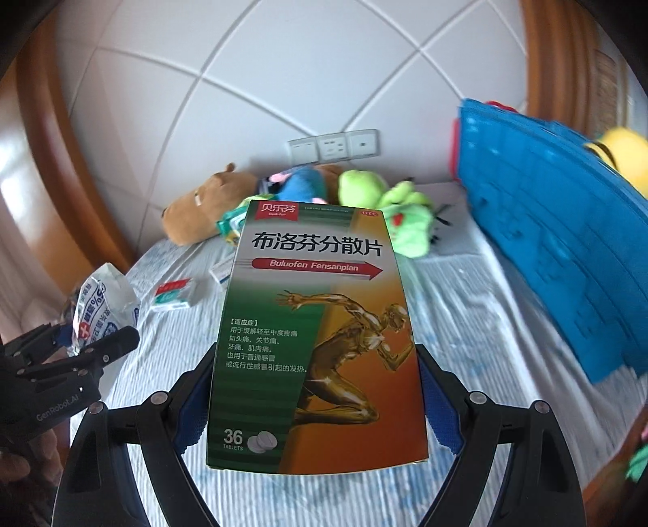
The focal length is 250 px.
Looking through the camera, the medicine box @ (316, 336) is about 10cm away.
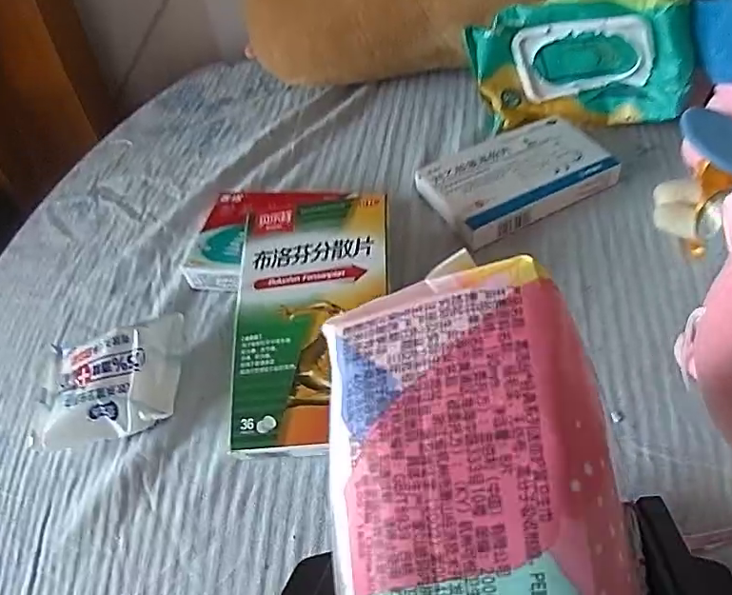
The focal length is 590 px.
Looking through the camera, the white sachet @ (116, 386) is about 31cm away.
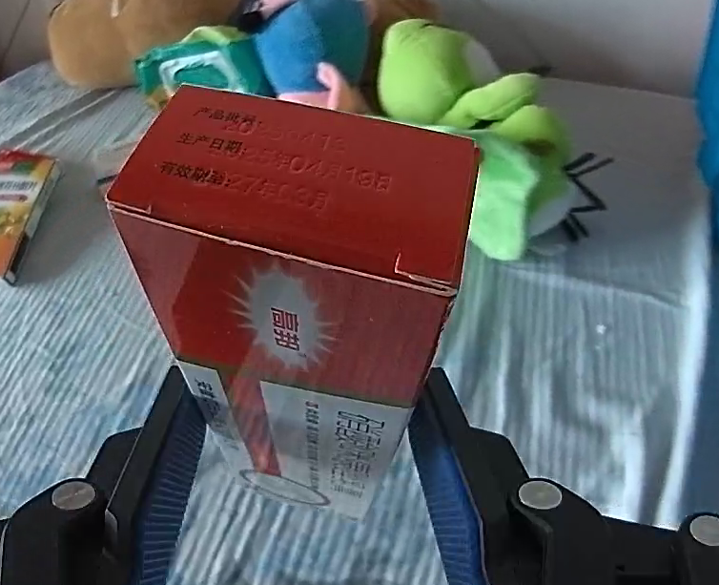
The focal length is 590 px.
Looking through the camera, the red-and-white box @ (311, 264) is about 6cm away.
